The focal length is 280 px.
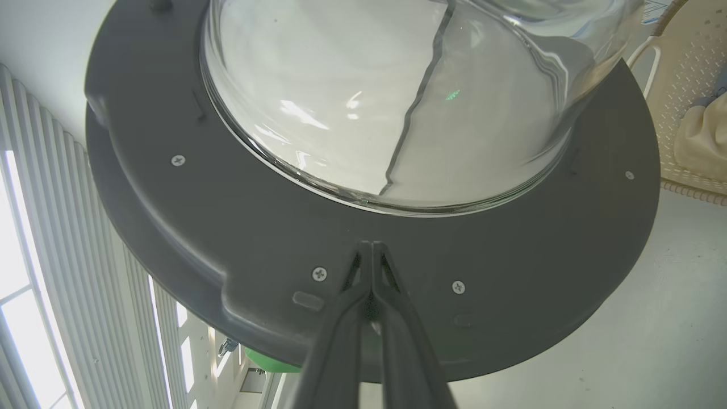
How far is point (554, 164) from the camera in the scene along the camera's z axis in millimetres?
162

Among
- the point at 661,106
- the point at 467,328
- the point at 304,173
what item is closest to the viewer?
the point at 467,328

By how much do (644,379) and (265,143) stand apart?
595 millimetres

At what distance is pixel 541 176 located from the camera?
15.7 centimetres

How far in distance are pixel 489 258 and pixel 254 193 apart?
119 mm

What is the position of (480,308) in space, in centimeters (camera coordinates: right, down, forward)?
(5.3, 4.7, 12.3)

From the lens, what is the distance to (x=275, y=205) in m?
0.138

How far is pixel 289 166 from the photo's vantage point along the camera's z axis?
13.9 cm

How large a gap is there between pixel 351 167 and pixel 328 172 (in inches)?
0.48

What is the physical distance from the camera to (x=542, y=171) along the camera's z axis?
158 mm

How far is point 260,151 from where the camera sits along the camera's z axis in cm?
13.8

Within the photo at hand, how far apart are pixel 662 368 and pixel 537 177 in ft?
1.521

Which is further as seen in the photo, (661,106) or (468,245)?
(661,106)

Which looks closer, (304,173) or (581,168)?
(304,173)

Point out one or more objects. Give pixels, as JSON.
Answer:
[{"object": "cream garment", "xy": [701, 136]}, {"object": "domed porthole", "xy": [369, 96]}]

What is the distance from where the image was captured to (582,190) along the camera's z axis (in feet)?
0.512

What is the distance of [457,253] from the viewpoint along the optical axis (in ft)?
0.440

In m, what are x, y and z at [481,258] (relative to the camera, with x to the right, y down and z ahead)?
(0.058, 0.027, 0.134)
